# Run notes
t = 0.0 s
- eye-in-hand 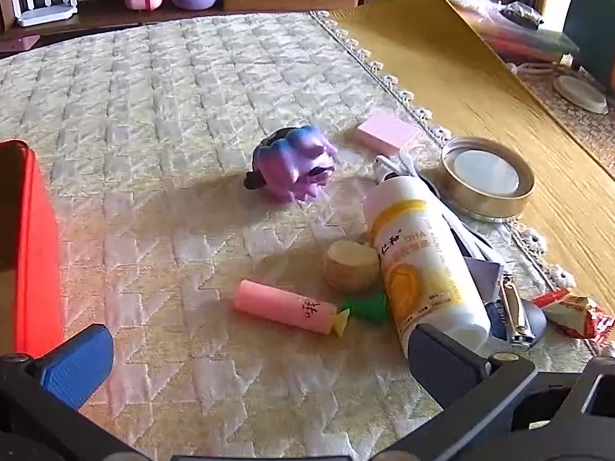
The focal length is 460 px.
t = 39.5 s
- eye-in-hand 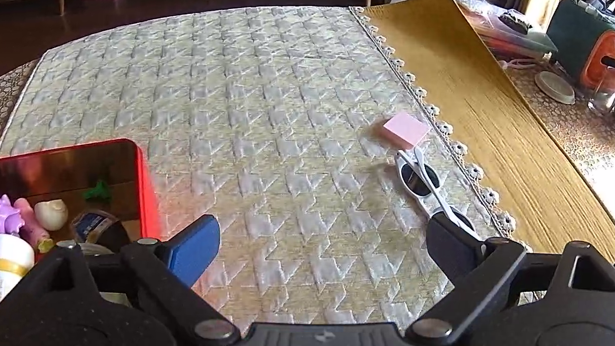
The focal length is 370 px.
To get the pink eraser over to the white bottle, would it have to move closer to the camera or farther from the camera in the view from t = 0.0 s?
Closer.
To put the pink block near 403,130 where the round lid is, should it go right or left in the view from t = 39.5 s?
Right.
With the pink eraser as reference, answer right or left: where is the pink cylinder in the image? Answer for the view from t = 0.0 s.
Left.
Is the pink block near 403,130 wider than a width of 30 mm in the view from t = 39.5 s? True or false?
True.
